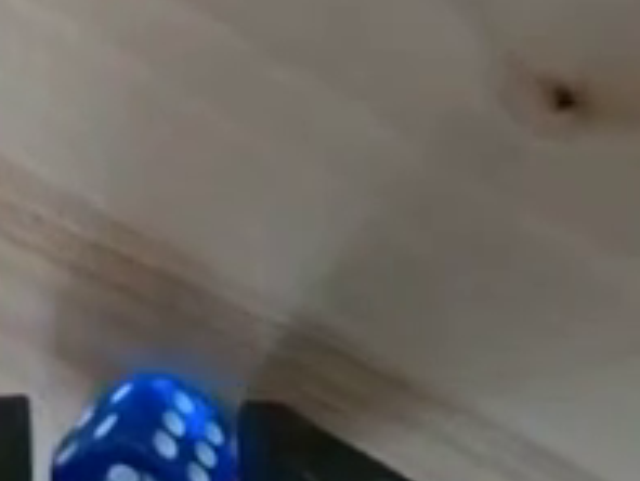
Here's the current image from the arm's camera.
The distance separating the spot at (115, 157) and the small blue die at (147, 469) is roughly 0.028 m.
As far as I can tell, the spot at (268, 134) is 0.089 m from the camera.
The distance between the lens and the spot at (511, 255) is 0.091 m.
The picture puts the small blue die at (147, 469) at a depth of 0.094 m.
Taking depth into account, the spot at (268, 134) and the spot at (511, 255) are 0.022 m apart.
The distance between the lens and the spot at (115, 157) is 0.091 m.
